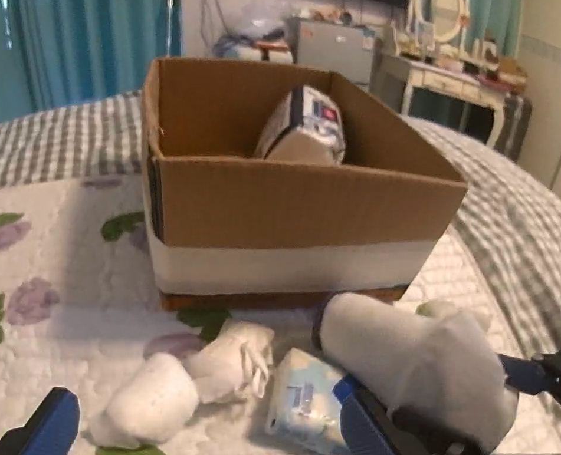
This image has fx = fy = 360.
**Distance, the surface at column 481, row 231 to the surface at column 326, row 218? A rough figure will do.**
Approximately 25 centimetres

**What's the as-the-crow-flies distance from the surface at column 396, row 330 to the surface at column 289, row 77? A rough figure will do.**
Approximately 27 centimetres

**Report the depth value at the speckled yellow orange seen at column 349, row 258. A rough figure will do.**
No speckled yellow orange visible

